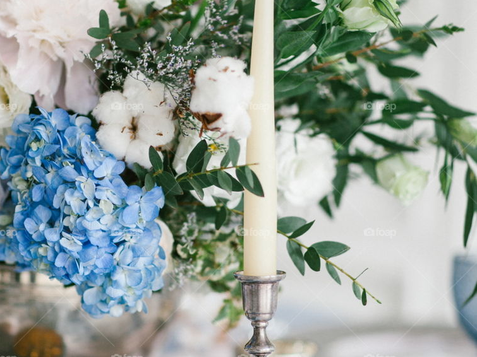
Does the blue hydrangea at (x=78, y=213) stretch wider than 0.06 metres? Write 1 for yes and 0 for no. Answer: 1
